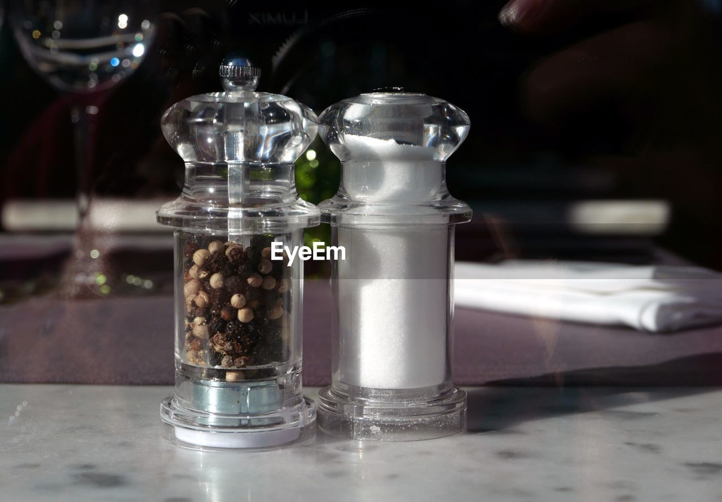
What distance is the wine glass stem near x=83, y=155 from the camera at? 28.5 inches
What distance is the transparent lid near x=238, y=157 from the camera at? 18.6 inches
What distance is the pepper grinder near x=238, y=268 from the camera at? 18.3 inches
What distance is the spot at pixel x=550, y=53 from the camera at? 25.6 inches
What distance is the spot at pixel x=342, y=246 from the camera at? 19.4 inches
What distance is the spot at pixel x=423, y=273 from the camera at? 19.2 inches
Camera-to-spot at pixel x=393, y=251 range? 19.0 inches
